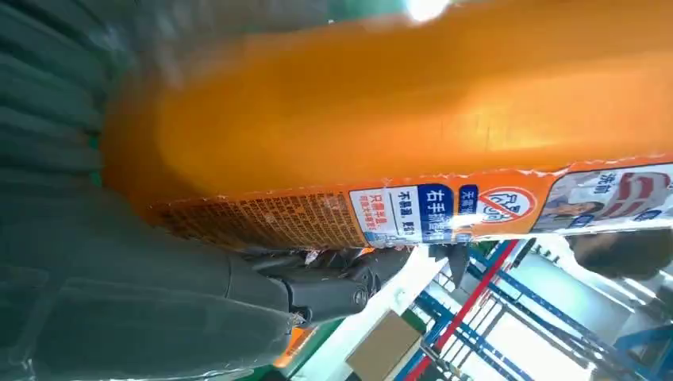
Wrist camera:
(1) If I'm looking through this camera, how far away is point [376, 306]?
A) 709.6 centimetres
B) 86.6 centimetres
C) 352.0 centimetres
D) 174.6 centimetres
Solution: B)
